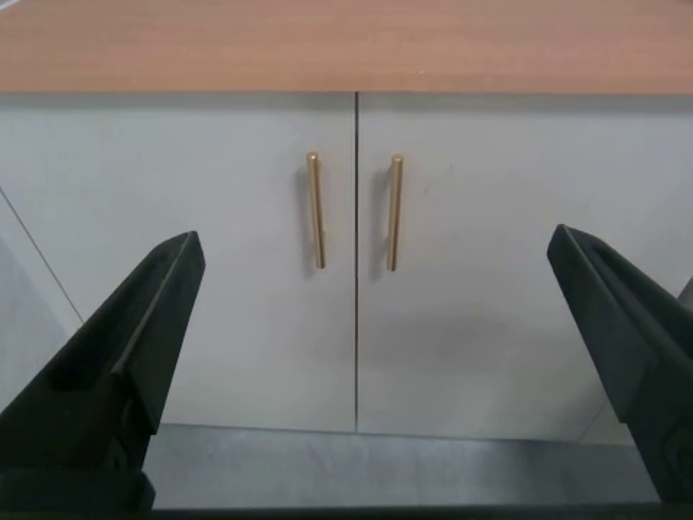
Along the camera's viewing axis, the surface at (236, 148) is 0.436 m out.
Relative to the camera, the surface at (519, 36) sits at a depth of 0.426 m.
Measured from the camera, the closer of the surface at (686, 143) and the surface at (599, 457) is the surface at (686, 143).
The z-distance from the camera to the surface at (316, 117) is 0.411 m.
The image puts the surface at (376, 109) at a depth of 0.403 m.
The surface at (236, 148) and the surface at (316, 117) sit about 0.082 m from each other.
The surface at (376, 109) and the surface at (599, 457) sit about 0.826 m from each other.
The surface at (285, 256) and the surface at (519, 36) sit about 0.313 m from each other.
